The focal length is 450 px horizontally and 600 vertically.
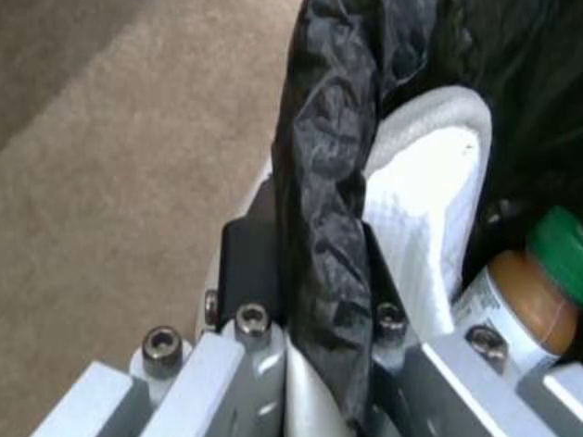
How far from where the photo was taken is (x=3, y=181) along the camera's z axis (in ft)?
1.408

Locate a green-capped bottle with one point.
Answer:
(546, 288)

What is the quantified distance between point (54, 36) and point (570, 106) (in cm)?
52.0

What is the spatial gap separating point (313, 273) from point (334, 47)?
0.044 meters

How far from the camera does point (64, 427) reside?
0.073 metres

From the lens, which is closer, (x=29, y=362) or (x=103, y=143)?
(x=29, y=362)

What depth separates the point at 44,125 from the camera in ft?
1.529

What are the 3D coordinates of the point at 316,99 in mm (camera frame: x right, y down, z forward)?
(6, -22, 110)

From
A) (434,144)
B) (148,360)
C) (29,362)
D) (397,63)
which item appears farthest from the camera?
(29,362)

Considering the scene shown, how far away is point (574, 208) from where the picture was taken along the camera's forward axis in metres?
0.213

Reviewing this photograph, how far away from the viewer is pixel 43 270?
16.33 inches

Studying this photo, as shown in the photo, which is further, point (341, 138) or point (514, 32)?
point (514, 32)

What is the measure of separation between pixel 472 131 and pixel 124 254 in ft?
1.225

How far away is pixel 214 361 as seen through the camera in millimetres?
86

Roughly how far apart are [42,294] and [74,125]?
0.150m

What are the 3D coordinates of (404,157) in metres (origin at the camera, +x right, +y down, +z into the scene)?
(0.038, -0.016, 0.157)

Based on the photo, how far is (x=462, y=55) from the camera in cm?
16.5

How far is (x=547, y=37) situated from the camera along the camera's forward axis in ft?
0.572
